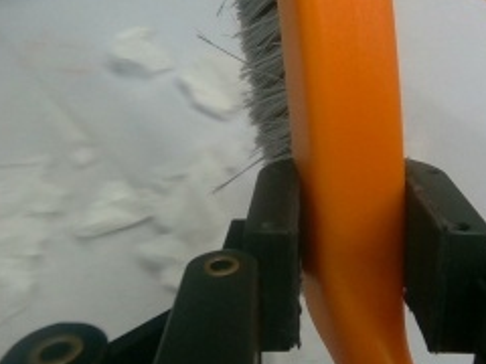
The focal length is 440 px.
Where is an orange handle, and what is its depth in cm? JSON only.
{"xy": [341, 120], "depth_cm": 8.7}
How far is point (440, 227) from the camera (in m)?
0.075
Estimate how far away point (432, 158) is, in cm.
27.0
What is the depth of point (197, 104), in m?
0.279
